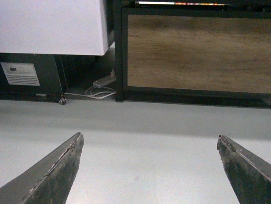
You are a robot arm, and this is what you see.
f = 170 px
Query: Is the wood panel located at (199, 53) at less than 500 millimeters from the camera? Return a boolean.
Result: false
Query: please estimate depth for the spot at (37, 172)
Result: 67 millimeters
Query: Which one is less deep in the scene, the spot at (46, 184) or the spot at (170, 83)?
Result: the spot at (46, 184)
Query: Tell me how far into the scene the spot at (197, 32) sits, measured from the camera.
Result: 838 millimeters
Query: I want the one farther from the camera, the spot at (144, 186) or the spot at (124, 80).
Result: the spot at (124, 80)
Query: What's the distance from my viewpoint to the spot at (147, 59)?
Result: 925 millimeters
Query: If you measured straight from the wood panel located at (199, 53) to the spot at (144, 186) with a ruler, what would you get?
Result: 698 millimeters
